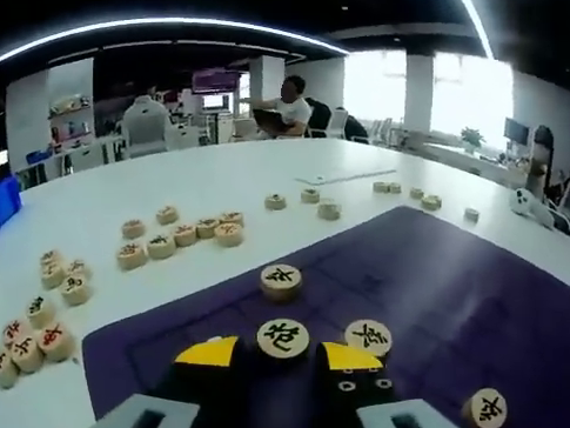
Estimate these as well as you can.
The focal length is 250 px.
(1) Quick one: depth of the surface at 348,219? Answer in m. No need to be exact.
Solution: ~0.29 m
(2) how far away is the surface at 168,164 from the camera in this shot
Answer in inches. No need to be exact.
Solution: ~23 in
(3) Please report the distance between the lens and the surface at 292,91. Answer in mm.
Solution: ~2132 mm
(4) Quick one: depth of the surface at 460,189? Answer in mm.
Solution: ~474 mm
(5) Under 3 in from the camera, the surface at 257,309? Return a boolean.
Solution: false
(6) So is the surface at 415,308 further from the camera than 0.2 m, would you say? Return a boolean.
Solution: false
